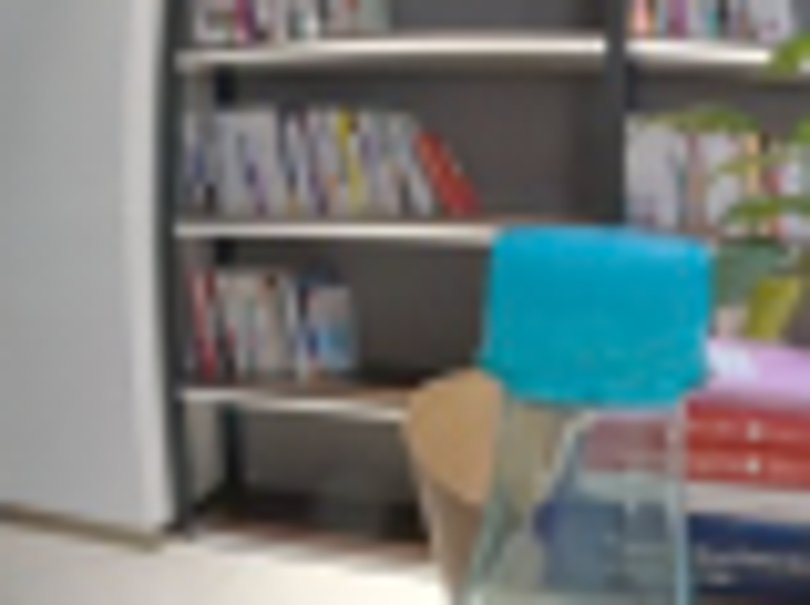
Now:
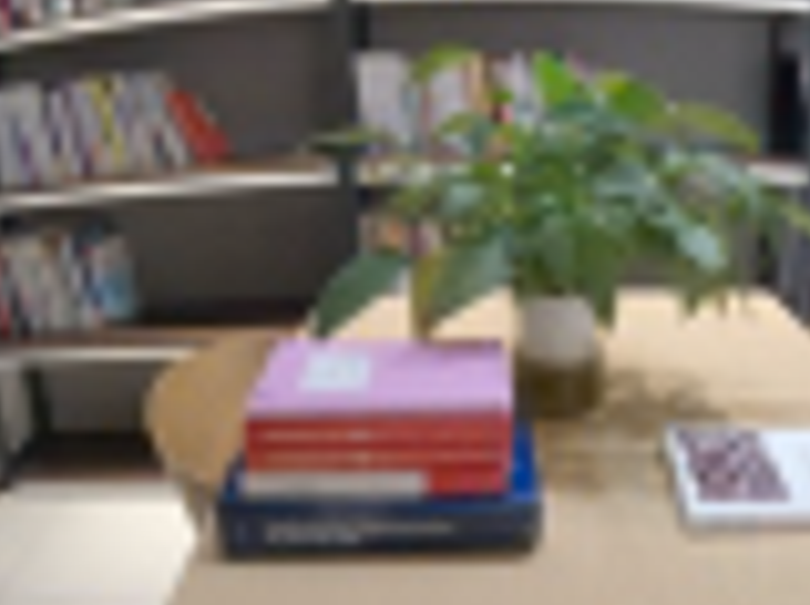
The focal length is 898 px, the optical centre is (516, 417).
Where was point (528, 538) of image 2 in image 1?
out of view
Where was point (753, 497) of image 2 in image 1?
out of view
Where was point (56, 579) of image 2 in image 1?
out of view
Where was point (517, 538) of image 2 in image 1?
out of view
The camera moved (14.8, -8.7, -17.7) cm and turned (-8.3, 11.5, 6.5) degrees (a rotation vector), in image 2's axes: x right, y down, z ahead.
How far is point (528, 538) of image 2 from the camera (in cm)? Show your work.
Match in image 1: out of view, so can't triangulate
Depth by eye ≈ 69.6 cm
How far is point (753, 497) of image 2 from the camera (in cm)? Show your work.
Match in image 1: out of view, so can't triangulate
Depth by eye ≈ 74.1 cm
